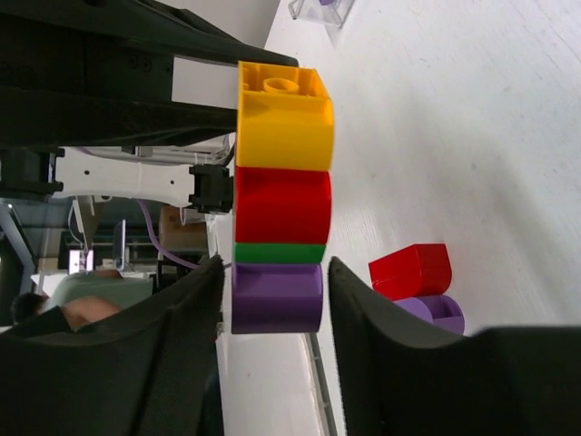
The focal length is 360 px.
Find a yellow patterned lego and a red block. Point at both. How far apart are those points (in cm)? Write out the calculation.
Yellow patterned lego: at (285, 104), depth ≈ 11.7 cm
Red block: at (283, 204), depth ≈ 11.5 cm
Gap across the image ≈ 3.3 cm
Depth gap = 11.7 - 11.5 = 0.2 cm
Distance = sqrt(gap across the image^2 + depth gap^2) = sqrt(3.3^2 + 0.2^2) = 3.3 cm
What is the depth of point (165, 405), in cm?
7.8
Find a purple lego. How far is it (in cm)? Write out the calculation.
Position in the image: (277, 299)
Edges: (233, 298), (323, 299)
Apparent size = sqrt((323 - 233)^2 + (299 - 298)^2) = 90 px
Real size ≈ 3.1 cm
Depth = focal length * real size / apparent size = 360 * 3.1 / 90 = 12.4 cm
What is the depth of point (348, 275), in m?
0.120
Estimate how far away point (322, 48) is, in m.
0.486
